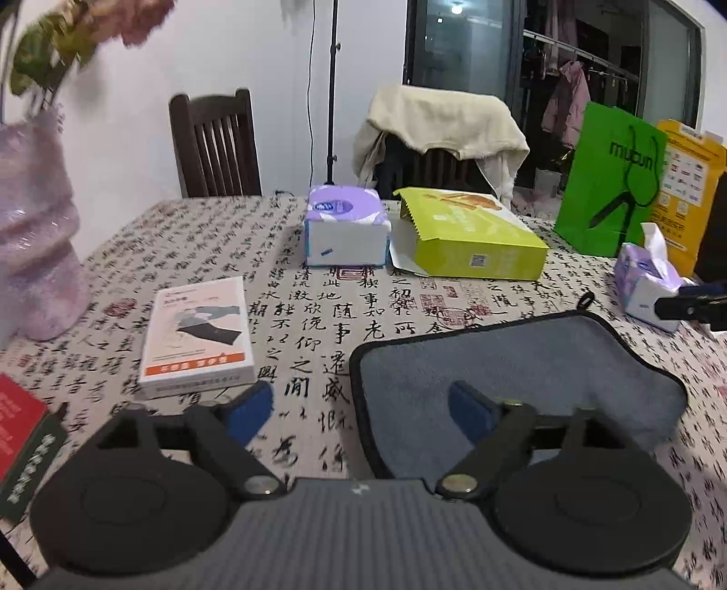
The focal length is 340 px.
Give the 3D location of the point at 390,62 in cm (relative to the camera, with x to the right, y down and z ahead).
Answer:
(15.1, -126.0, 144.8)

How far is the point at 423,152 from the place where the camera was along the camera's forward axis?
118.6cm

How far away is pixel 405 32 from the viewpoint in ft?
4.509

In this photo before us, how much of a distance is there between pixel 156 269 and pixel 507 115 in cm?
132.7

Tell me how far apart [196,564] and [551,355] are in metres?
0.314

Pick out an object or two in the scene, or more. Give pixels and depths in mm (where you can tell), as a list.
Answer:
- white box (198, 336): 262 mm
- tissue pack (346, 232): 379 mm
- vase (37, 227)
- green bag (609, 182): 437 mm
- lime box (468, 236): 383 mm
- grey towel (514, 363): 269 mm

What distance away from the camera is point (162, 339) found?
25.4cm

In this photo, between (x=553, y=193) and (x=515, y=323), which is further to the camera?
(x=553, y=193)

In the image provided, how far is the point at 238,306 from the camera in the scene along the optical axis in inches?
11.78

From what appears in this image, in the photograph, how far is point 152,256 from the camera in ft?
1.377

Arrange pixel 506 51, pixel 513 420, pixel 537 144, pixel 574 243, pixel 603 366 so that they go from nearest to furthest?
pixel 513 420 → pixel 603 366 → pixel 574 243 → pixel 506 51 → pixel 537 144

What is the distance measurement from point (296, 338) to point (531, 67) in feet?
10.597

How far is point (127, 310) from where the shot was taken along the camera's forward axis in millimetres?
317

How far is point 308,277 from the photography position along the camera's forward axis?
38.7cm

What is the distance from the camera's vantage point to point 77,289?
29.1cm

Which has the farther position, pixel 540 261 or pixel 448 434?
pixel 540 261

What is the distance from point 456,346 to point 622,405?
162mm

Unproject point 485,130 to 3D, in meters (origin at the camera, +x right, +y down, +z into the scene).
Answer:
(0.487, -0.680, 1.150)
